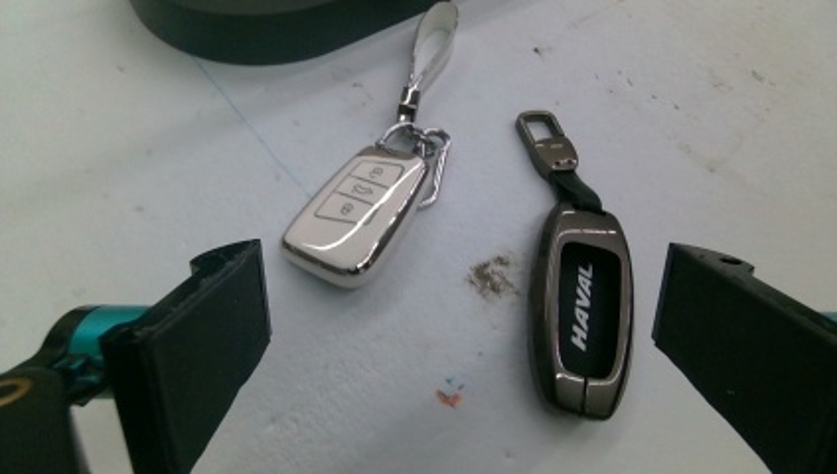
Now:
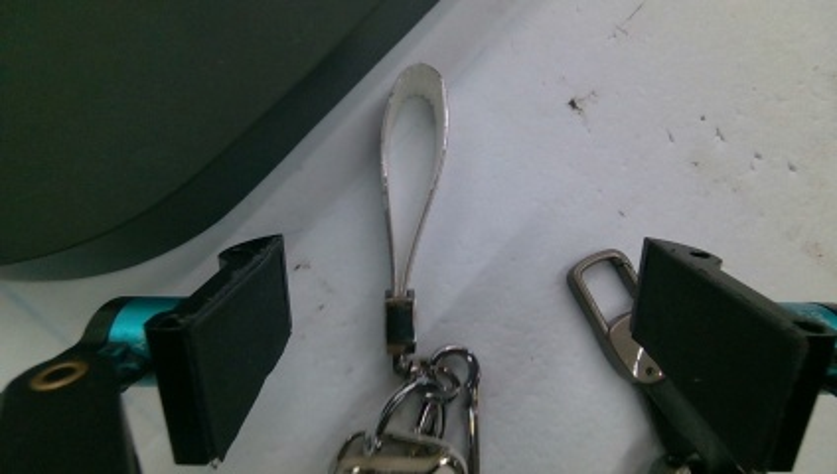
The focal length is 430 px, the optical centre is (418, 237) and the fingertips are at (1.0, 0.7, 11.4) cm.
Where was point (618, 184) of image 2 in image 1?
[558, 90]
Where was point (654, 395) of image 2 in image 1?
[561, 180]
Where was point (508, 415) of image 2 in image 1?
[464, 178]
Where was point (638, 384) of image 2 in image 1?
[550, 177]
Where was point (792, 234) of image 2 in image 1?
[671, 137]
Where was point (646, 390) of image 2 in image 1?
[556, 178]
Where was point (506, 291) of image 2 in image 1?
[475, 121]
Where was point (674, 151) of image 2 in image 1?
[597, 83]
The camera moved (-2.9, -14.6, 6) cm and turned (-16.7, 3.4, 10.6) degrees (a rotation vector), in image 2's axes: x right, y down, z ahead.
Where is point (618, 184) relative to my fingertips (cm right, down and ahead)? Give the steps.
In image 1: (558, 90)
Lens distortion: small
With the camera's turn undone = (558, 90) rotated by (16.7, -3.4, -10.6) degrees = (505, -92)
Disparity in y = -92 − 184 = -276 px
Pixels from centre = -92 − 237 = -329 px
Depth = (focal length × move down − pixels from centre × move ahead) ÷ disparity = (430 × (-14.6) − (-329) × 6) ÷ (-276) = (-6278 − (-1974)) ÷ (-276) = -4304 ÷ (-276) = 15.6 cm
Right of the camera = (x − centre x) × depth ÷ focal length = (618 − 418) × 15.6 ÷ 430 = 7.3 cm
Down from the camera = (y − centre y) × depth ÷ focal length = (184 − 237) × 15.6 ÷ 430 = -1.9 cm
From the fingertips = (right, down, depth) − fingertips = (7.3, -1.9, 15.6) − (1.0, 0.7, 11.4) = (6.3, -2.6, 4.2) cm
If I closed now, would that point be between the fingertips? no
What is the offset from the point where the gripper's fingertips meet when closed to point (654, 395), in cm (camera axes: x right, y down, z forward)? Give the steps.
In image 1: (561, 180)
Lens distortion: small
With the camera's turn undone = (561, 180) rotated by (16.7, -3.4, -10.6) degrees = (519, 20)
Disparity in y = 20 − 395 = -375 px
Pixels from centre = 20 − 237 = -217 px
Depth = (focal length × move down − pixels from centre × move ahead) ÷ disparity = (430 × (-14.6) − (-217) × 6) ÷ (-375) = (-6278 − (-1302)) ÷ (-375) = -4976 ÷ (-375) = 13.3 cm
Right of the camera ≈ 7.4 cm
Down from the camera ≈ 5.0 cm
From the fingertips = (right, down, depth) − fingertips = (7.4, 5.0, 13.3) − (1.0, 0.7, 11.4) = (6.4, 4.3, 1.9) cm
If I closed now, would that point be between the fingertips? no
